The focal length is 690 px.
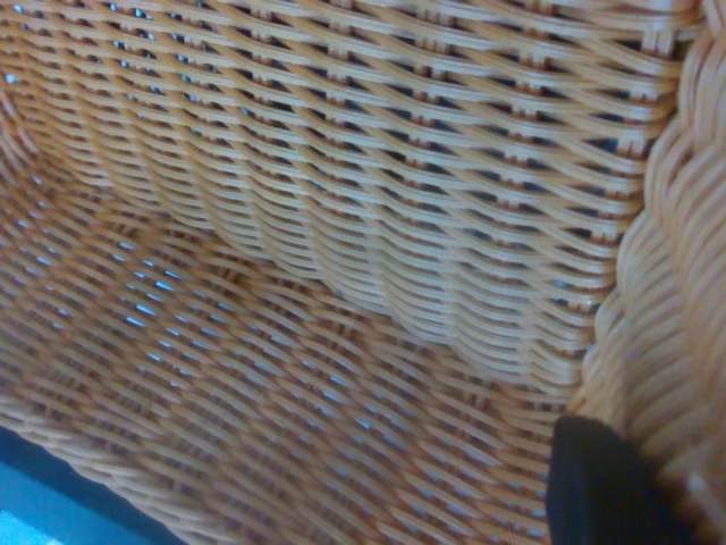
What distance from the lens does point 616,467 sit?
10.0cm

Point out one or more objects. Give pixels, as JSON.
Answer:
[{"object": "weave", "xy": [342, 227]}]
